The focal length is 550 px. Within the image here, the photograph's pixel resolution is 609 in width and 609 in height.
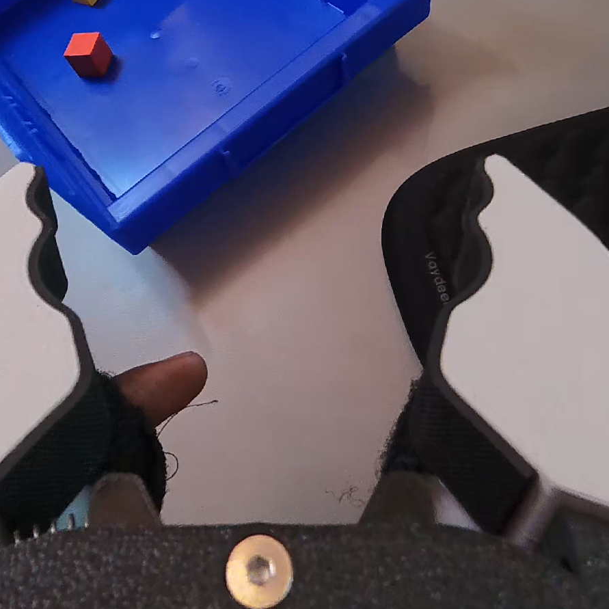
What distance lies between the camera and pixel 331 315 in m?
0.261

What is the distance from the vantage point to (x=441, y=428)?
0.255ft

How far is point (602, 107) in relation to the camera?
0.258 meters

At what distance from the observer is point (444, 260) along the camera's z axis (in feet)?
0.792

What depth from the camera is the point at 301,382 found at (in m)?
0.253

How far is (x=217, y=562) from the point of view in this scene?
0.184 ft

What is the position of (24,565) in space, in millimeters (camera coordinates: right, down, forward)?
(-26, 23, 55)

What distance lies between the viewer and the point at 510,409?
2.90 inches

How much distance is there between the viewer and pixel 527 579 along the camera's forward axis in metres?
0.057

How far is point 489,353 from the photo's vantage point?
3.14 inches

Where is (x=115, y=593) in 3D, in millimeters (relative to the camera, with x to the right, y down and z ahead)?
(-17, 24, 54)
